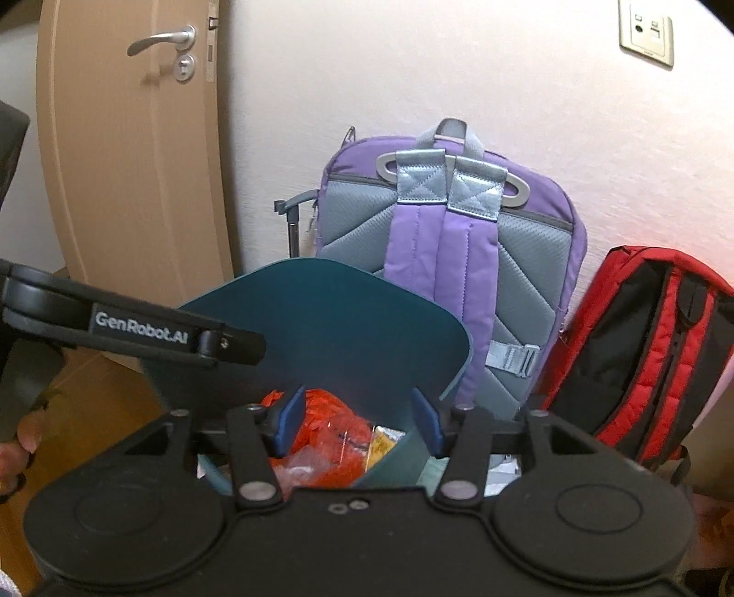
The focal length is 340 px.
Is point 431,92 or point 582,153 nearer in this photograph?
point 582,153

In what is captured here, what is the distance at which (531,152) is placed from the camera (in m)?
0.380

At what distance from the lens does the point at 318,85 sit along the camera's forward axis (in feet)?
1.546

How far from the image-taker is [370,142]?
1.045 feet

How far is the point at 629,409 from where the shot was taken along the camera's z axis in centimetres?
33.8

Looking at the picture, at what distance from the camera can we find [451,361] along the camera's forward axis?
28.0cm

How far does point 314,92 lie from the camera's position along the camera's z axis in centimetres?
48.2

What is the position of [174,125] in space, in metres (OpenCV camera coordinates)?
(-0.361, -0.356, 0.507)

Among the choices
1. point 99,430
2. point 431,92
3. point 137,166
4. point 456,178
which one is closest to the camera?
point 456,178

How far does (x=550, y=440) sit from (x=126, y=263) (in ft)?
3.188

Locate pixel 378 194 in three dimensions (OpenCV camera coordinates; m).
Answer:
(0.015, -0.120, 0.335)

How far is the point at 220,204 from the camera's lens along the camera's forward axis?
0.608 m

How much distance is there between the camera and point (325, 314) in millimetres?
378

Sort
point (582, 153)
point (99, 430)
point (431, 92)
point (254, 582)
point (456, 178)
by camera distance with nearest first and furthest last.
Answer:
point (254, 582), point (456, 178), point (582, 153), point (431, 92), point (99, 430)

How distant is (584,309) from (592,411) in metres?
0.140

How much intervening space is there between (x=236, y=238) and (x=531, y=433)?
77.2cm

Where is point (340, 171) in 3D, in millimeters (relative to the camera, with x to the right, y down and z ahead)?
(-25, -153, 348)

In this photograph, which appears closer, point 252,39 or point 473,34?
point 473,34

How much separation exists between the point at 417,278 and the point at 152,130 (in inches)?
24.19

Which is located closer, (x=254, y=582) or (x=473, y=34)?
(x=254, y=582)

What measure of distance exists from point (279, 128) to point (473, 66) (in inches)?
14.04

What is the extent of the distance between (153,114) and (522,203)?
2.207 ft

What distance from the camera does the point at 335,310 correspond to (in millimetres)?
372
